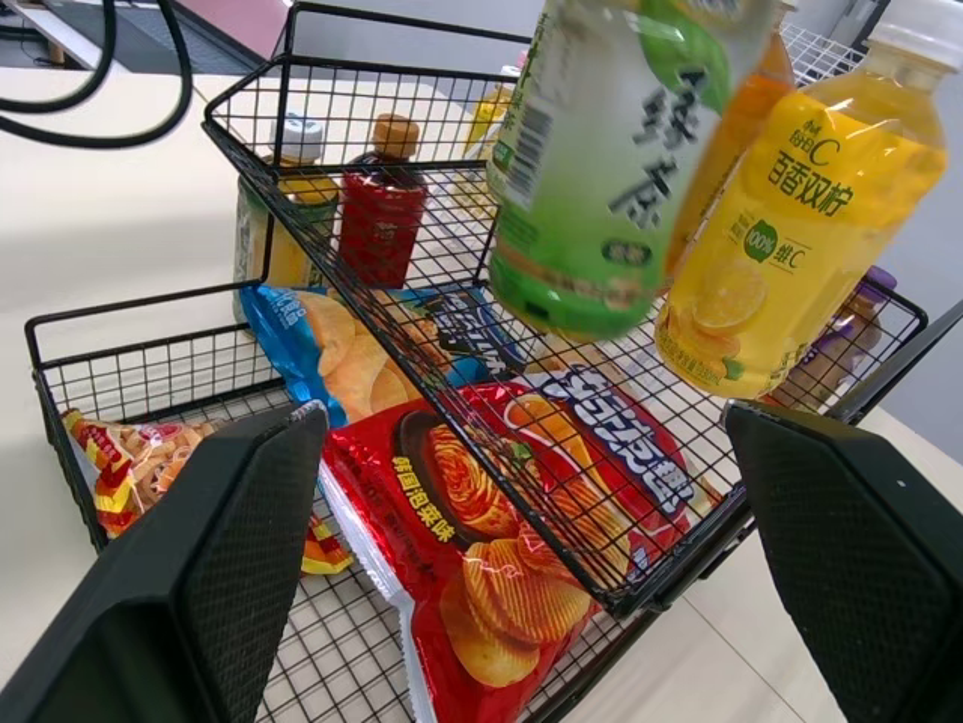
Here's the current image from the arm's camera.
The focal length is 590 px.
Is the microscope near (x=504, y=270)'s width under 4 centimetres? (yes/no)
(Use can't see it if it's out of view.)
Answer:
can't see it
Locate a yellow bottle and estimate the distance from the camera (centimeters). (Use can't see it if it's out of view.)
Answer:
(x=784, y=240), 20.8 centimetres
